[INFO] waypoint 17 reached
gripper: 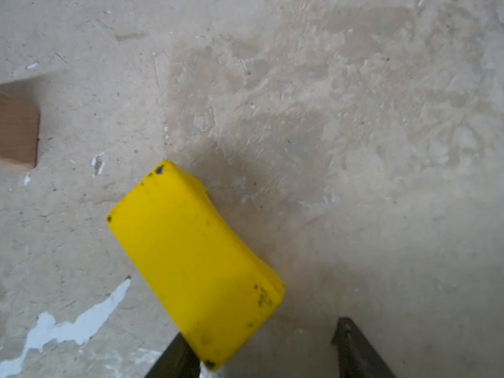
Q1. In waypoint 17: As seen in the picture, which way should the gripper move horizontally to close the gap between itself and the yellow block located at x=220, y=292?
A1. left

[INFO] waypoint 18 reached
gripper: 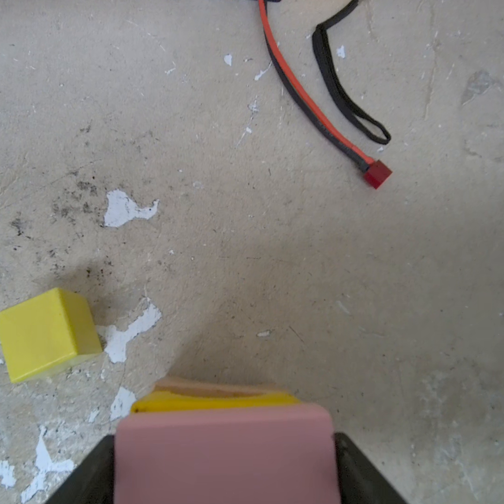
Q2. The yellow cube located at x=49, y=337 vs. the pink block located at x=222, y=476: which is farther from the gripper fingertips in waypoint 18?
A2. the yellow cube

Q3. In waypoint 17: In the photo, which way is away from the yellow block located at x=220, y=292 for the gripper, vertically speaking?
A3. down

